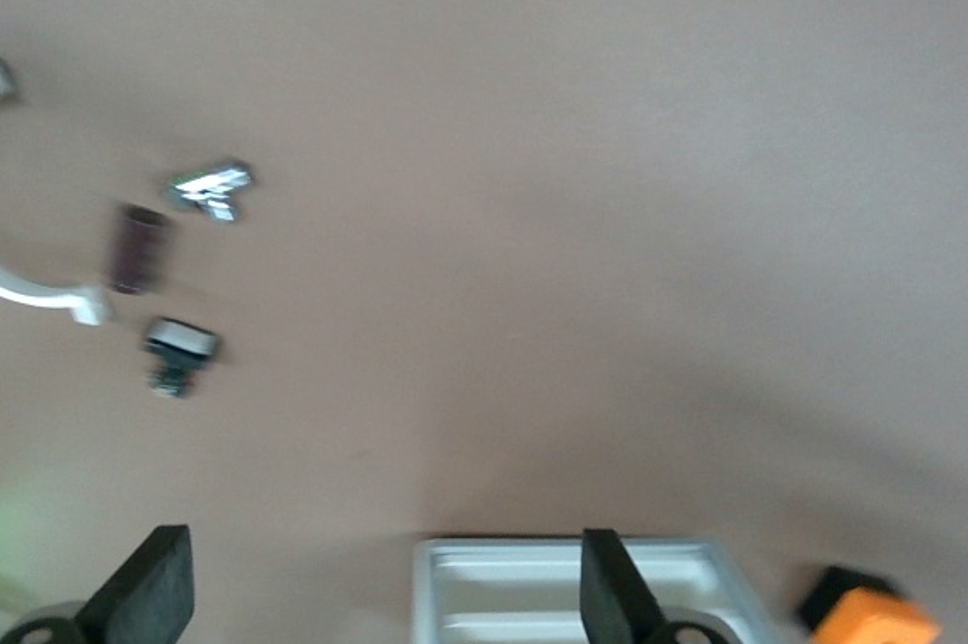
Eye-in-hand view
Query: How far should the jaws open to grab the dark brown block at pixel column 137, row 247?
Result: 43 mm
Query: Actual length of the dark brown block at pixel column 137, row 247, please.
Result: 66 mm
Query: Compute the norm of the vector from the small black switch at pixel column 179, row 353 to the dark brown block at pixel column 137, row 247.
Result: 86 mm
